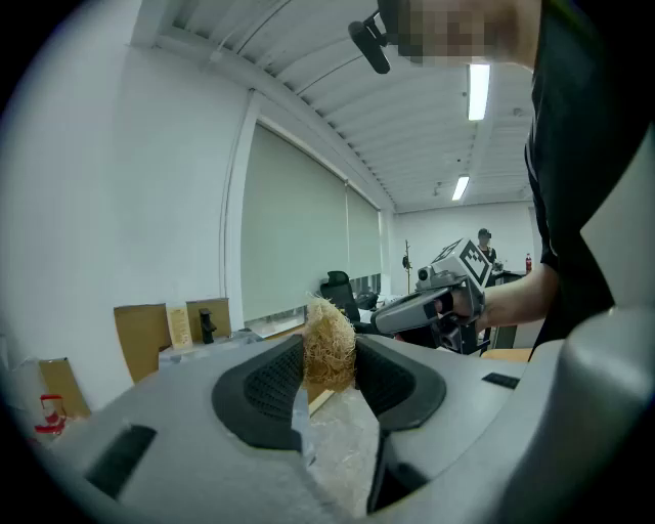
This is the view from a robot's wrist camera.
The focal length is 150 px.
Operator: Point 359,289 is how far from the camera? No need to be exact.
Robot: 2.9 m
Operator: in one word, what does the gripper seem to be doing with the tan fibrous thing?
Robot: grasping
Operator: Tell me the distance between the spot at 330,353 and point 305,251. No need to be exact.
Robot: 1.6 m
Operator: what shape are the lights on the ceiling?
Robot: they're long, thin rectangles.
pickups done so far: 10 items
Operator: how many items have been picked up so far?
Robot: 10 items
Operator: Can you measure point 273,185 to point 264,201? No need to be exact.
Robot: 0.2 m
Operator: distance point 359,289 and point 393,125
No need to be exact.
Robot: 2.7 m
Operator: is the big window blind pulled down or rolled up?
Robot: pulled down
